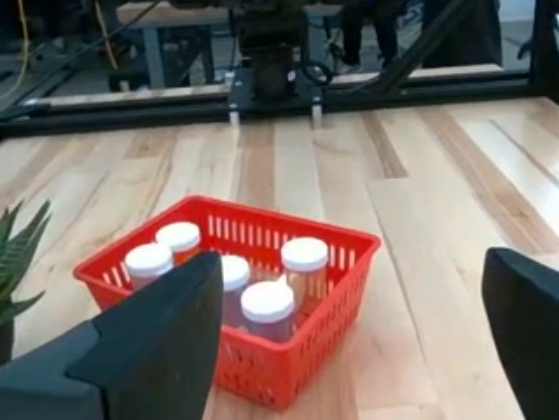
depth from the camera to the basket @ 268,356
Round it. around 28 cm
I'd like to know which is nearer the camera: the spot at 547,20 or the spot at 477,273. the spot at 477,273
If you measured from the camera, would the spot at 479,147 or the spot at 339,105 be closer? the spot at 479,147
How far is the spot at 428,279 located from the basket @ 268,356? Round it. around 17 cm
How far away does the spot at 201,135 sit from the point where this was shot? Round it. around 73 cm
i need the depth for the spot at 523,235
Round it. around 45 cm
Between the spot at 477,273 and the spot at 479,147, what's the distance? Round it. around 26 cm
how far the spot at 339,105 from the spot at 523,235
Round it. around 39 cm
